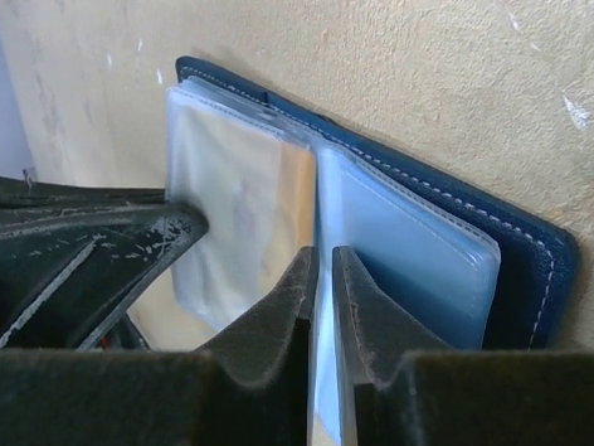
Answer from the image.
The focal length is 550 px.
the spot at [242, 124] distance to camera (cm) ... 16.4
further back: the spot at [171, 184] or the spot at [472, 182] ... spot at [171, 184]
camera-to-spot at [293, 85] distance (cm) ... 15.4
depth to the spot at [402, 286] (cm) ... 12.7
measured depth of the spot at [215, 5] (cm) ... 17.8
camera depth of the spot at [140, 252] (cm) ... 19.2
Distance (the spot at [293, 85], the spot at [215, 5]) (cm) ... 4.8
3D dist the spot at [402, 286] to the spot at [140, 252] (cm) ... 10.1
